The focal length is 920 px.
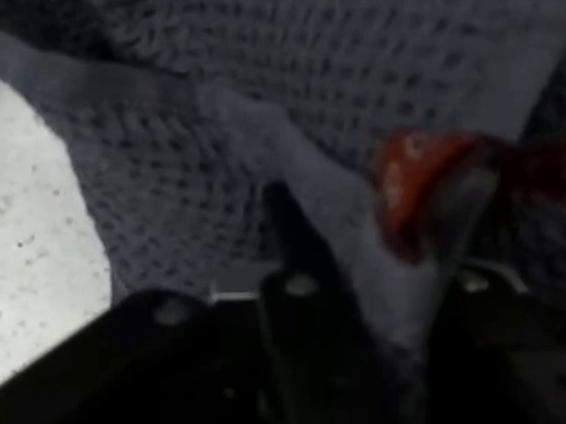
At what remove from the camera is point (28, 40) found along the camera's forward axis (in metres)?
0.158

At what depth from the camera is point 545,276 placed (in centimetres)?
15.6

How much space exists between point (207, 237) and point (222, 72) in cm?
3.0

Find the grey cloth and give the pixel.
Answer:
(336, 8)

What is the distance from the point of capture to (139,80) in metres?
0.157

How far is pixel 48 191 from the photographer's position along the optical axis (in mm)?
226

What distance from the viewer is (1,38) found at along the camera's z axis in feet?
0.517

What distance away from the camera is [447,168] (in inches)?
5.36

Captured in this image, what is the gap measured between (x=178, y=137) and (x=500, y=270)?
2.29 inches

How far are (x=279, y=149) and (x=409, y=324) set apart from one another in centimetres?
4.2

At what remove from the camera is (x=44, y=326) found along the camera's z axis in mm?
248

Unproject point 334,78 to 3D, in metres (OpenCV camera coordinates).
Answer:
(0.008, -0.021, 0.146)

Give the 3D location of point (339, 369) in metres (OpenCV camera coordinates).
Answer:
(0.006, 0.017, 0.103)

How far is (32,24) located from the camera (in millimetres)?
158
